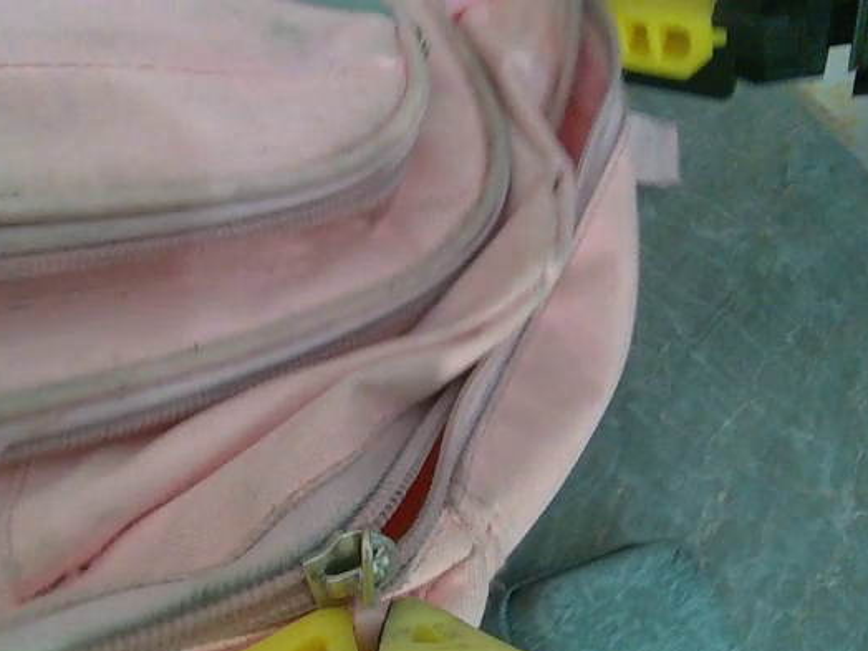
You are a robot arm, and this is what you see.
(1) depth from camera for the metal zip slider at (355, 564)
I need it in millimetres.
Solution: I'd say 91 mm.
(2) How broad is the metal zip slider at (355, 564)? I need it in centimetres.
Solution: Around 1.3 cm, I'd say.
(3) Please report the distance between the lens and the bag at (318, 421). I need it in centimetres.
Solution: The depth is 10.7 cm.
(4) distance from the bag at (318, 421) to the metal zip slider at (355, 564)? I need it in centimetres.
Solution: 2.6 cm
